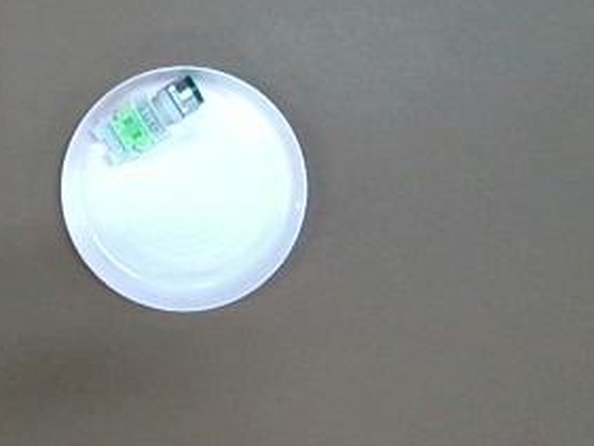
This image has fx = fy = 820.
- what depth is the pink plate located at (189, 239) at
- 62.8 centimeters.
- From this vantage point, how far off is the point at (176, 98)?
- Looks like 58.9 centimeters.
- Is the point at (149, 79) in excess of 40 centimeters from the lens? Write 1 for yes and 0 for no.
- 1
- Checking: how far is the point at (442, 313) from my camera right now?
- Roughly 66.3 centimeters.
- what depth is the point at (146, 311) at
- Close to 63.3 centimeters.
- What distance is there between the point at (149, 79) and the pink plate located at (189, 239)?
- approx 12.6 centimeters
